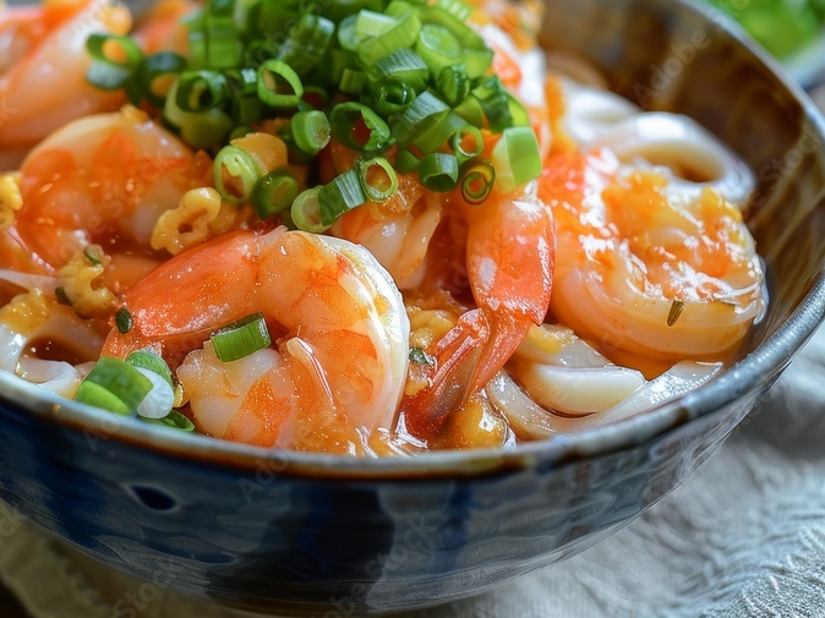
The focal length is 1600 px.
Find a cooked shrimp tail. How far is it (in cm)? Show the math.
Position in the image: (497, 300)
Endpoints: (436, 425), (534, 187)
Span in pixels = sqrt((534 - 436)**2 + (425 - 187)**2) = 257 px
Physical span ~ 4.4 cm
Depth = focal length * physical span / span in pixels = 1600 * 4.4 / 257 = 27.4 cm
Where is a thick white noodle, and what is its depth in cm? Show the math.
Position in the image: (628, 406)
Endpoints: (503, 414), (721, 367)
Span in pixels = sqrt((721 - 503)**2 + (414 - 367)**2) = 223 px
Physical span ~ 3.8 cm
Depth = focal length * physical span / span in pixels = 1600 * 3.8 / 223 = 27.3 cm
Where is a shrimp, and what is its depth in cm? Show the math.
Position in the image: (306, 332)
Endpoints: (125, 295), (404, 376)
Span in pixels = sqrt((404 - 125)**2 + (376 - 295)**2) = 291 px
Physical span ~ 4.7 cm
Depth = focal length * physical span / span in pixels = 1600 * 4.7 / 291 = 25.8 cm
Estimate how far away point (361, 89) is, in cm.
28.9
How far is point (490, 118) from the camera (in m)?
0.286
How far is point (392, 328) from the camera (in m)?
0.258
